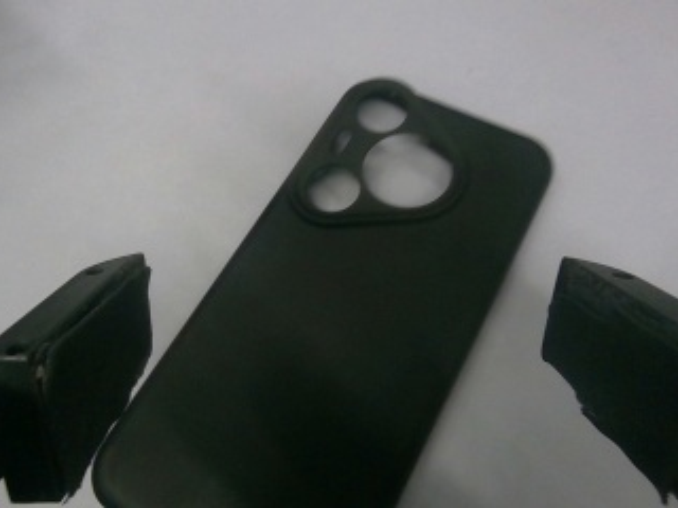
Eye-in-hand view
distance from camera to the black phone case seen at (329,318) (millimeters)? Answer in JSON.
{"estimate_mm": 138}
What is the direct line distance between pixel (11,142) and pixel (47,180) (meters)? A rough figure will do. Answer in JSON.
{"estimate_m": 0.03}
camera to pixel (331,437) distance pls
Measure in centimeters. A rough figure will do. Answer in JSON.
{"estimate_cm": 13}
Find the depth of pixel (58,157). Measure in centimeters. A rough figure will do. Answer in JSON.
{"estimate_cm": 18}
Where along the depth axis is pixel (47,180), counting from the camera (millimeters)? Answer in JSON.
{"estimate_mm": 172}
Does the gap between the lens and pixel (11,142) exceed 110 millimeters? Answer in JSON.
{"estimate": true}
